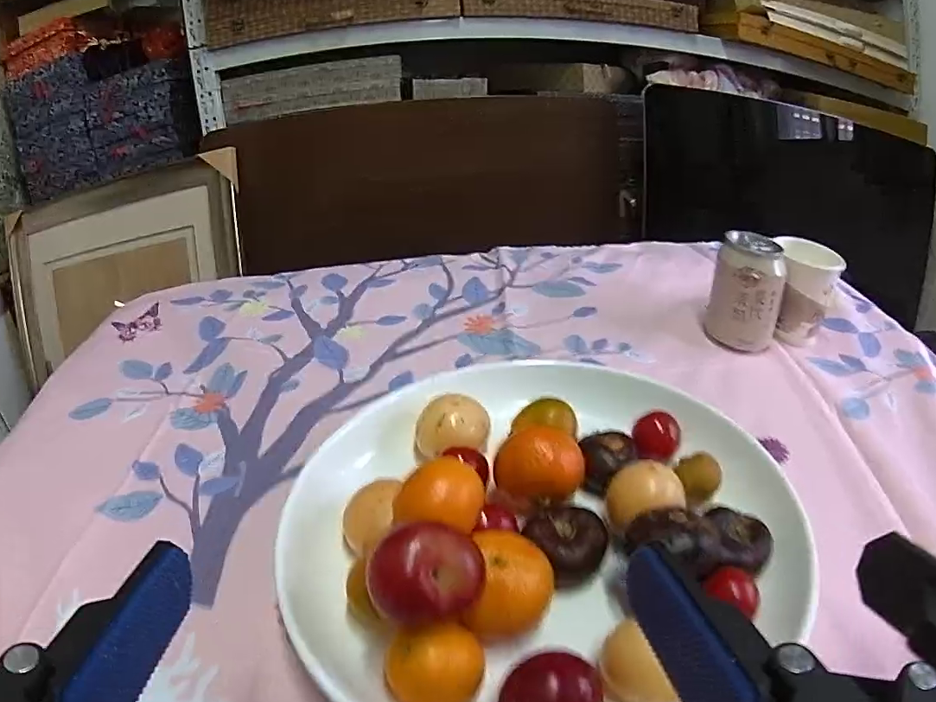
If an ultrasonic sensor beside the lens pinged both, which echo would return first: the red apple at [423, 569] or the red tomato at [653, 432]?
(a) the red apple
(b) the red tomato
a
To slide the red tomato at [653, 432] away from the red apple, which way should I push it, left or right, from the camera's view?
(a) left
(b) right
b
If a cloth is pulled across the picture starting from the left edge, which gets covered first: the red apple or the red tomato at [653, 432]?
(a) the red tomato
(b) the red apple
b
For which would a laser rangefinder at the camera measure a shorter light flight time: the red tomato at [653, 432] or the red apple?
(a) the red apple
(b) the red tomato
a
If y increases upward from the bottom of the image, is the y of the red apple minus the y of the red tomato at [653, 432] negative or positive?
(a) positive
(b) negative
b
